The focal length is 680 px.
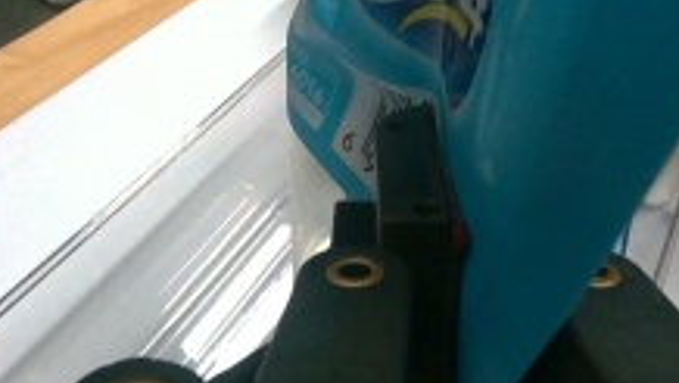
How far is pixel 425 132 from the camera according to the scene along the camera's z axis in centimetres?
10.4

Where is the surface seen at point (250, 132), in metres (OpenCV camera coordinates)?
(-0.045, -0.031, 0.347)

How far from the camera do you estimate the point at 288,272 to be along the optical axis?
0.957 ft

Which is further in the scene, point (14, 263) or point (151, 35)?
point (151, 35)

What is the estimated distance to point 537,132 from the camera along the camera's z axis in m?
0.06

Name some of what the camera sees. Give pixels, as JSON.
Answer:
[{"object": "bag", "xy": [552, 4]}]

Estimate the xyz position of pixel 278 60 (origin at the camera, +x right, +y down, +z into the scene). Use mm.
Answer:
(-35, -76, 389)

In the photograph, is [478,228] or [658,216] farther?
[658,216]

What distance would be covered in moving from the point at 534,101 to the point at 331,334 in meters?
0.03

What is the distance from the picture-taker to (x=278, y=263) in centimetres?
29.5

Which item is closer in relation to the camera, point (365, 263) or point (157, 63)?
point (365, 263)

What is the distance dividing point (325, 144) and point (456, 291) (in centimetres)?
9.2

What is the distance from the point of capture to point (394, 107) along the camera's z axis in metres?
0.13

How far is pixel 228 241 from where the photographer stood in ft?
0.99

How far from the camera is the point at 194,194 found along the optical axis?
0.32m

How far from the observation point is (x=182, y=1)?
456 millimetres

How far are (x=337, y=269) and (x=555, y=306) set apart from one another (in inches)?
0.99

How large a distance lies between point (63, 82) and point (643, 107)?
39.5 centimetres
